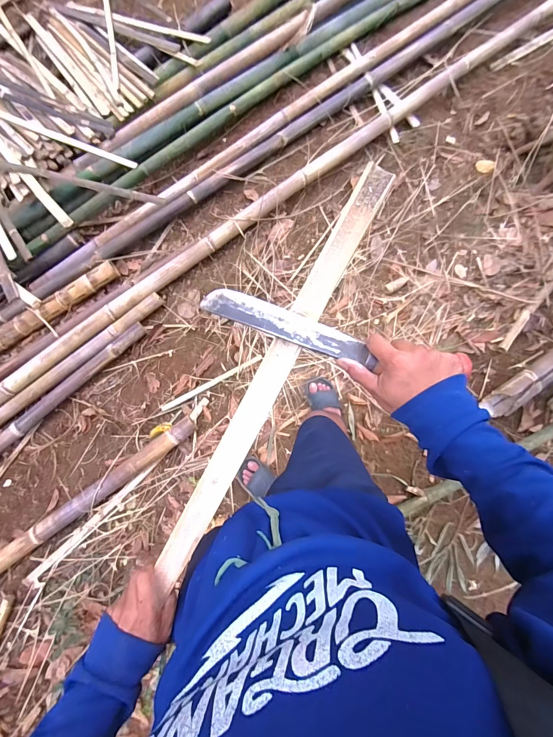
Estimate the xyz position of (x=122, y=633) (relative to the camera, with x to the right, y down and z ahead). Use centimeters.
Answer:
(-18.9, 32.4, 41.3)

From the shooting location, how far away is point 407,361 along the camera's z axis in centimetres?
39.4

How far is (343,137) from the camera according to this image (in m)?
1.601

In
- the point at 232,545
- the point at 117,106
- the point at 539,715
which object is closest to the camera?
the point at 539,715

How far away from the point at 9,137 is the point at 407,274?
1.752 metres

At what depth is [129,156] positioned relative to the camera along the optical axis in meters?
1.448

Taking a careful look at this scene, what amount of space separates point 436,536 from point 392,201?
56.96 inches

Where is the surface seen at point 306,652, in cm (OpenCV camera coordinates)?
(1.9, 18.1, 21.6)

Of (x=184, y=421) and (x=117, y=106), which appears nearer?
(x=184, y=421)

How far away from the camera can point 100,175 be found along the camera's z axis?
4.805ft

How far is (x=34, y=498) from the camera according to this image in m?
1.285

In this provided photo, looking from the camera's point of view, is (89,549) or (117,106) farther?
(117,106)

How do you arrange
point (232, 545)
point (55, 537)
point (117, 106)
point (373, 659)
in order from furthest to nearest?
point (117, 106) > point (55, 537) > point (232, 545) > point (373, 659)

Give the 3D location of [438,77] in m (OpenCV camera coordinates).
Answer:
(0.755, -1.359, 1.652)

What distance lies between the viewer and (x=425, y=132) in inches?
66.08

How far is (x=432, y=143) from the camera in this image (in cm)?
167.6

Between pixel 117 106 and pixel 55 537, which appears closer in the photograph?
pixel 55 537

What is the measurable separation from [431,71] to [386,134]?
0.445 metres

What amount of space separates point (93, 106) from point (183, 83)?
1.324ft

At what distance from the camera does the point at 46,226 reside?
1.424 meters

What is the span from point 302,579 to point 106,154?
67.27 inches

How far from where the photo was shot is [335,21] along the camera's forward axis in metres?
1.635

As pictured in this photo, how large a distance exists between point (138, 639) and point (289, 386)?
1.043 m
